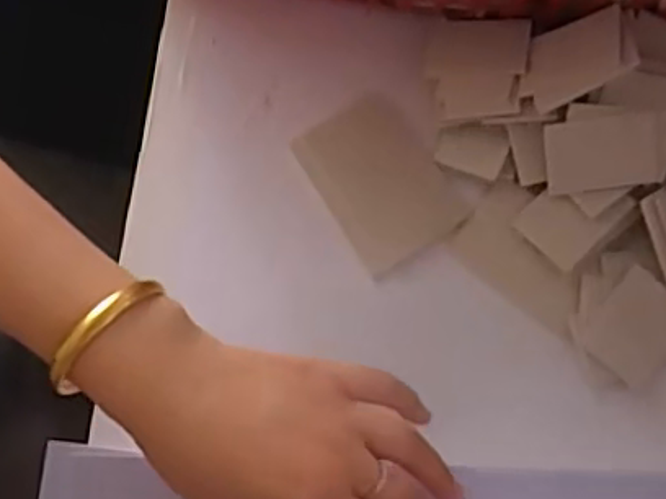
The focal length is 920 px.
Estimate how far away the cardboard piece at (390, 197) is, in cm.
49.6
